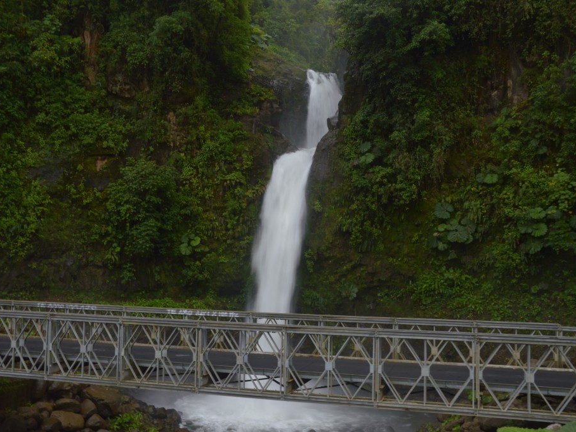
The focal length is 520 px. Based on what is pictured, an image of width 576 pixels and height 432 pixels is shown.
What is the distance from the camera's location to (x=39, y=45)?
22.6 m

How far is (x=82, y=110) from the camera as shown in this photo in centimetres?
2282

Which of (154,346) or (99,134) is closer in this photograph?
(154,346)

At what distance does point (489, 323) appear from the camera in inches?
492

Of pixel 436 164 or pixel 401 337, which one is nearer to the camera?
pixel 401 337

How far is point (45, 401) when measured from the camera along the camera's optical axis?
1440cm

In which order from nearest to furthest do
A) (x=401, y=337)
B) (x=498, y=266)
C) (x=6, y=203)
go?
(x=401, y=337) → (x=498, y=266) → (x=6, y=203)

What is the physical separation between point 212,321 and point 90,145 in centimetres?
1494

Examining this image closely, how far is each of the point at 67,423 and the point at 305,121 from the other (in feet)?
60.1

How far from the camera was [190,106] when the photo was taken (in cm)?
2324

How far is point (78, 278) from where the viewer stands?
20.9 meters

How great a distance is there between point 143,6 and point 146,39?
189 centimetres

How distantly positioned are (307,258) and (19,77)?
14.5 metres

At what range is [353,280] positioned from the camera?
19084 millimetres

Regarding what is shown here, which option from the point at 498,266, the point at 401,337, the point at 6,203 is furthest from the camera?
the point at 6,203

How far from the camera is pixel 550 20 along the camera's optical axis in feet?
60.4

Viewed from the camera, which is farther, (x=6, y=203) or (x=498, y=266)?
(x=6, y=203)

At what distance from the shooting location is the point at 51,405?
14.2 meters

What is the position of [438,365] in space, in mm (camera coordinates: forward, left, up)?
(11805, -3405, -3369)

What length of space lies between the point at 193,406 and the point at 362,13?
15.3m

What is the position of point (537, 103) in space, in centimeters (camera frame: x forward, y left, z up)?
(1766, -844, 380)

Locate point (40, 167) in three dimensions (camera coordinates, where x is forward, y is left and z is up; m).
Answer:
(21.68, 10.28, 2.03)

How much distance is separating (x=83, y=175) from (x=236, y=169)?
21.1 feet
